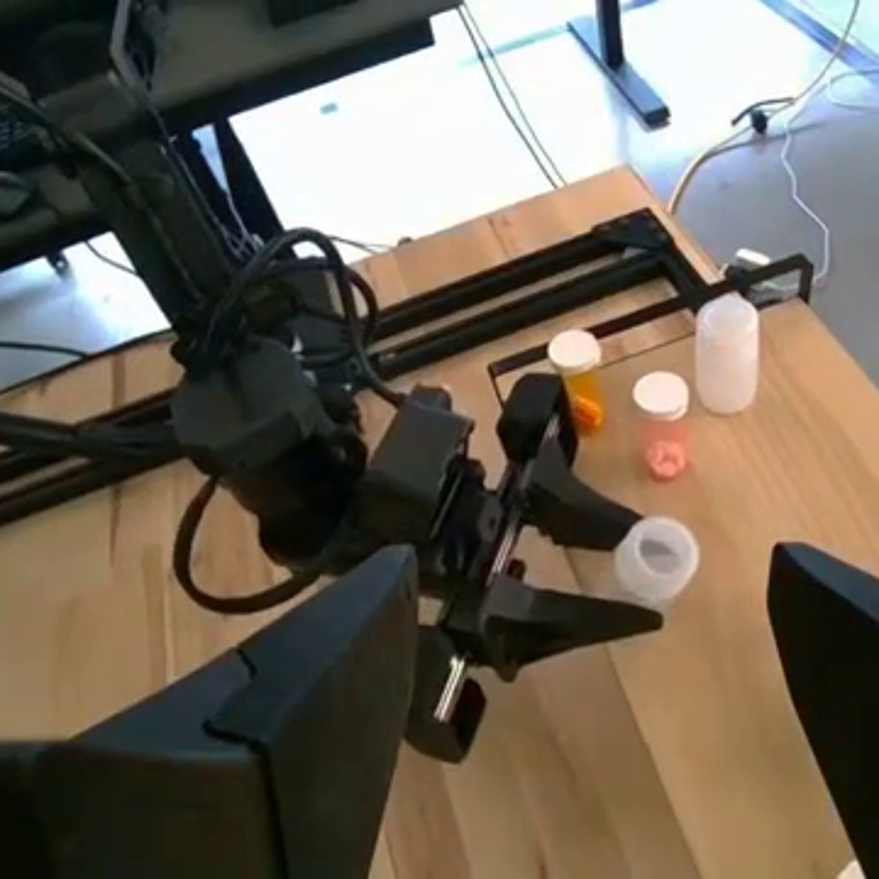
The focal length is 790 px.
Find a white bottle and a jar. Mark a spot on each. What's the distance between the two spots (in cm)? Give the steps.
White bottle: pixel (728, 316), depth ≈ 41.1 cm
Jar: pixel (658, 389), depth ≈ 40.6 cm
Gap across the image ≈ 5.4 cm
Depth gap = 41.1 − 40.6 = 0.5 cm
Total distance = √(gap across the image² + depth gap²) = √(5.4² + 0.5²) = 5.4 cm
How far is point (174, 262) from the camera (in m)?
0.36
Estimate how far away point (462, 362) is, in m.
0.71
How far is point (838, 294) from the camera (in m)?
1.87
